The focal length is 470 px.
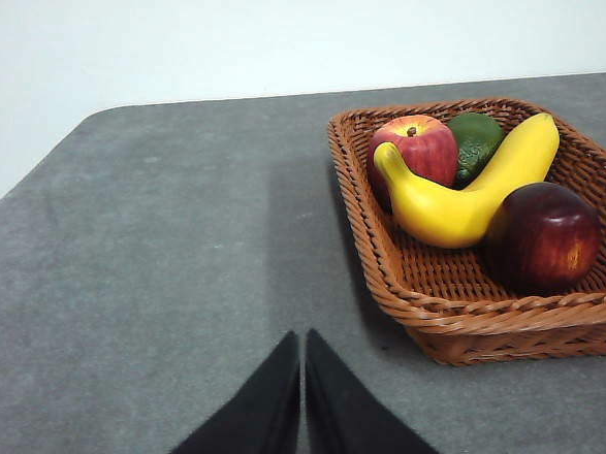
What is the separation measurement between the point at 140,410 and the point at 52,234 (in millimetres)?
219

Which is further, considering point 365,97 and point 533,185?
point 365,97

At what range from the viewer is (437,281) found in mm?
308

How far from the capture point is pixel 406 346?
27.3 centimetres

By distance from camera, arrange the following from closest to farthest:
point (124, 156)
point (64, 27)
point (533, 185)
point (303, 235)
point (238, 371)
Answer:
1. point (238, 371)
2. point (533, 185)
3. point (303, 235)
4. point (124, 156)
5. point (64, 27)

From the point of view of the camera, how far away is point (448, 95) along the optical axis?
66.3cm

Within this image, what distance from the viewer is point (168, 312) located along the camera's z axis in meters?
0.31

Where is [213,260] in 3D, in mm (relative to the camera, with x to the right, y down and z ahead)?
(-68, 26, 356)

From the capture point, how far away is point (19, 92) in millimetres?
673

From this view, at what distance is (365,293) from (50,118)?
23.51 inches

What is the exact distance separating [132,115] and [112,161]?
0.548 ft

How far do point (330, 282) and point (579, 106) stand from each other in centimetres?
46.1

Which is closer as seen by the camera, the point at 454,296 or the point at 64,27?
the point at 454,296

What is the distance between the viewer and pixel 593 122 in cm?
54.5

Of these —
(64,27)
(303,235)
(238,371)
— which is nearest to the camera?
(238,371)

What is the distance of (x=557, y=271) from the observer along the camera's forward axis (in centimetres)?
26.7

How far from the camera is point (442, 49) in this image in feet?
2.23

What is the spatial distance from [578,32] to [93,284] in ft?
2.37

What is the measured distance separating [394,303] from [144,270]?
0.21 meters

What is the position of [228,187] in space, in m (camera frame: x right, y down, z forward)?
(-0.073, -0.039, 0.460)

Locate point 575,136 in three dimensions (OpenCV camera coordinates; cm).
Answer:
(21.2, -7.0, 36.7)

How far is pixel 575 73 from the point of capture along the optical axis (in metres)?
0.71

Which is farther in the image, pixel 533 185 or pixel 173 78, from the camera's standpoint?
pixel 173 78
